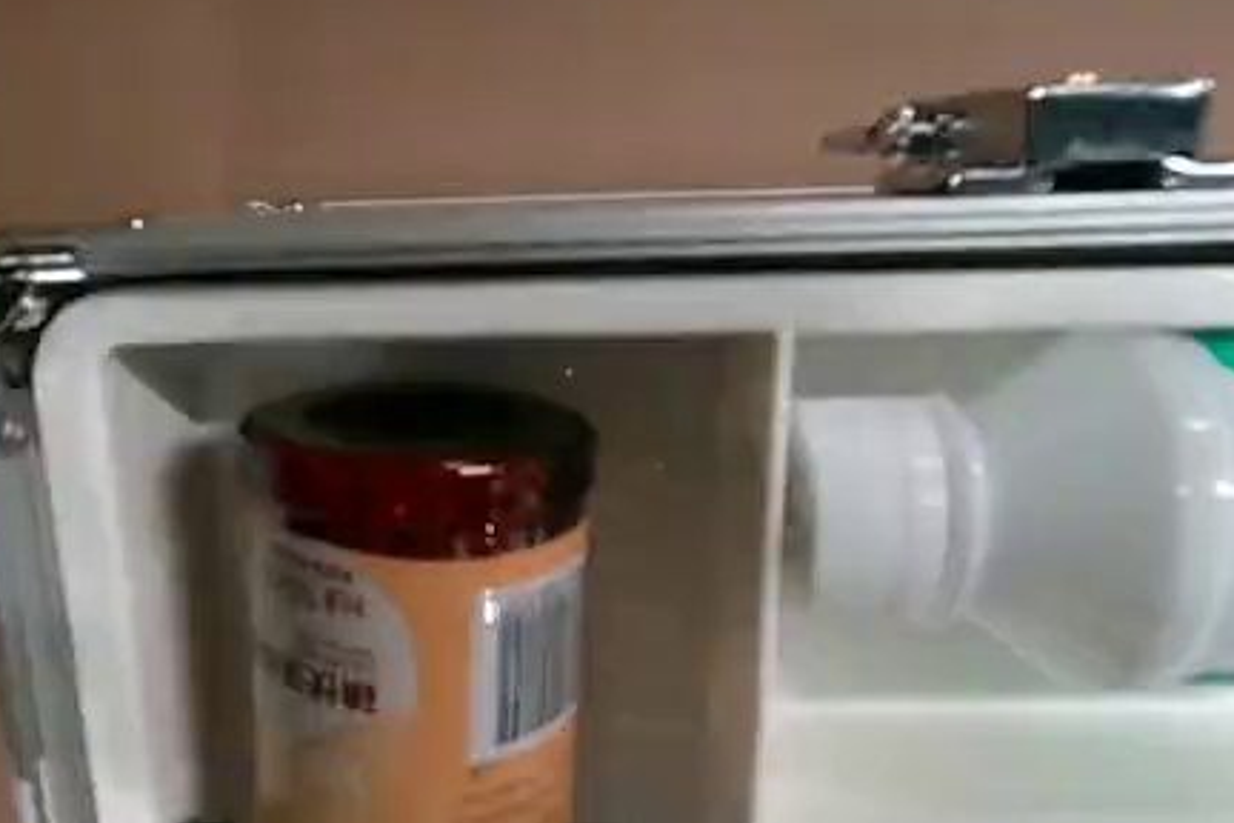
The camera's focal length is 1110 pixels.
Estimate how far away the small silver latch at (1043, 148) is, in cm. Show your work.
Physical span ≈ 1.0 cm
Edges: (1042, 85), (1044, 190)
Span in the image = sqrt((1044 - 1042)^2 + (190 - 85)^2) = 105 px
Depth = focal length * physical span / span in the image = 1110 * 1.0 / 105 = 10.6 cm
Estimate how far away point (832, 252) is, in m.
0.118
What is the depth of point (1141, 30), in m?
0.214
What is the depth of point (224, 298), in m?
0.123
